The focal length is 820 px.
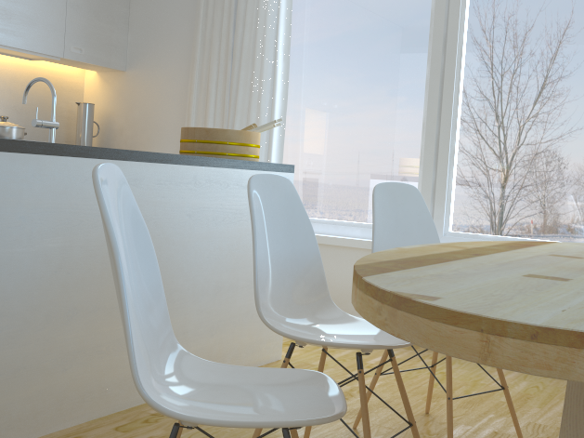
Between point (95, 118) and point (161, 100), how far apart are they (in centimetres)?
61

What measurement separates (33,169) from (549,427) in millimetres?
2122

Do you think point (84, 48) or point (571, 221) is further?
point (84, 48)

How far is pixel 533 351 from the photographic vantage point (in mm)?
1082

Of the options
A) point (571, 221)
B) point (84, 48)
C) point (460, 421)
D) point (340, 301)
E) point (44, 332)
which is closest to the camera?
point (44, 332)

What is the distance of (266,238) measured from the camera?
2.38 m

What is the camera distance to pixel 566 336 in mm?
1064

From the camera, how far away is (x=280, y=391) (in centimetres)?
170

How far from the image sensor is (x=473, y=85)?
4.67 meters

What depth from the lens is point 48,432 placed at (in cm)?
271

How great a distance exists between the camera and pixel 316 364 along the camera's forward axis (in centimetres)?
397

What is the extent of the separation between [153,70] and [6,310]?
3.45 metres

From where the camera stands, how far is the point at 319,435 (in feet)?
9.45

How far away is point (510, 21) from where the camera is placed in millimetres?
4570

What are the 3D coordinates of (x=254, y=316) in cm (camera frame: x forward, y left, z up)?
(377, 17, -45)

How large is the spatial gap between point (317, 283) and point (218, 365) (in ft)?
2.63

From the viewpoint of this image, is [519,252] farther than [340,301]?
No

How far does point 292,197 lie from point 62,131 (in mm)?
3747

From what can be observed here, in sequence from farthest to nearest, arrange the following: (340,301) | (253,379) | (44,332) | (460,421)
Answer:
(340,301), (460,421), (44,332), (253,379)

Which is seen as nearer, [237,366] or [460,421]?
[237,366]

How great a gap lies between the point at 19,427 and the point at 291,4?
11.0 feet

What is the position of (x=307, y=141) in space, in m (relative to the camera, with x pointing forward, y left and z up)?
(5.21, -0.10, 0.49)

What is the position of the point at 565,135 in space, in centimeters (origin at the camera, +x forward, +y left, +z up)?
(443, -148, 45)
